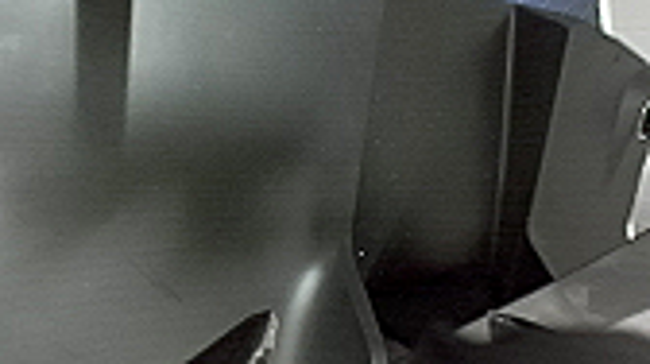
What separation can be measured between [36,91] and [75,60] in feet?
0.056

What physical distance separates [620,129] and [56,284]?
48.0cm

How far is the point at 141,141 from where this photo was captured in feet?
0.470

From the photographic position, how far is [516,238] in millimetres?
309

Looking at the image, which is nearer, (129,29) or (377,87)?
(129,29)

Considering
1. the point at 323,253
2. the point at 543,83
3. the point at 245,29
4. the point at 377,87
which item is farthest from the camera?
the point at 543,83

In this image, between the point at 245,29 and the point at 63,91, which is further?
the point at 245,29

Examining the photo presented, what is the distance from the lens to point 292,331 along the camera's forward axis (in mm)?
194

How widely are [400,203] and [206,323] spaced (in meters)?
0.158

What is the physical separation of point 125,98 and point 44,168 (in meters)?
0.039

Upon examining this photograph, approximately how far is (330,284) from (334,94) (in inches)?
4.14

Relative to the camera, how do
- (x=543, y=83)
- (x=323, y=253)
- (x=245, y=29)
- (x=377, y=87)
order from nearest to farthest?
(x=245, y=29) < (x=323, y=253) < (x=377, y=87) < (x=543, y=83)

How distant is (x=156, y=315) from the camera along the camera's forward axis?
0.160 metres

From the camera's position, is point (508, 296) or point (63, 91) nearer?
point (63, 91)

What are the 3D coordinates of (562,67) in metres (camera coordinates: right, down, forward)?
(0.200, -0.102, 0.283)

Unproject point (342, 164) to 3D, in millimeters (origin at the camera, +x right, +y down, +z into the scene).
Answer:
(12, -15, 194)

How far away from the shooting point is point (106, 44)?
0.130 m

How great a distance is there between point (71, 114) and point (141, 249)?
6.1 cm

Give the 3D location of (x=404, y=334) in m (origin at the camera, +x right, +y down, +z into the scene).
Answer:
(0.055, 0.094, 0.226)

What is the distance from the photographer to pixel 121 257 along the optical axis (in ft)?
0.486

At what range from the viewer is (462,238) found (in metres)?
0.302

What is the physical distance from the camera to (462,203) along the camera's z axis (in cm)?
29.7

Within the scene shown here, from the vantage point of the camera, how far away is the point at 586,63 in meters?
0.298
